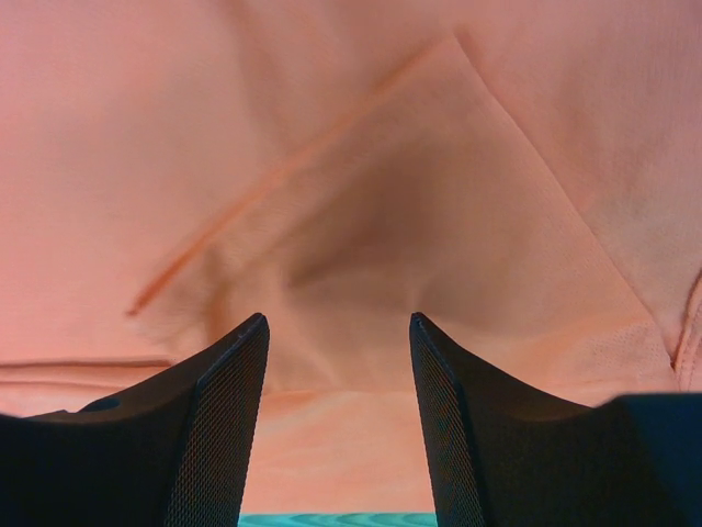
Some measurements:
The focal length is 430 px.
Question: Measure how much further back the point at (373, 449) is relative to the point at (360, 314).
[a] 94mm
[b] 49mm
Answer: b

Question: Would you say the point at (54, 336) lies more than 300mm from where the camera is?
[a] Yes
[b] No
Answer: b

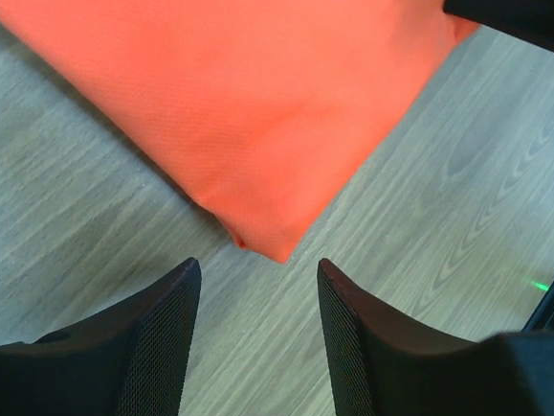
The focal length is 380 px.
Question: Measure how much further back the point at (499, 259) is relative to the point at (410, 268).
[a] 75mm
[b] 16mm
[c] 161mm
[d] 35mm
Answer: a

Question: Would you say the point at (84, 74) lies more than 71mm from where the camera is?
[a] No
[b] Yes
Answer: b

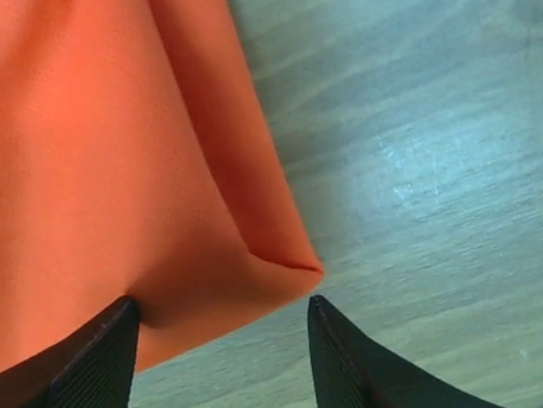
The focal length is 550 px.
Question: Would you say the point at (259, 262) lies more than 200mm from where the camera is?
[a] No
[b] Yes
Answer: a

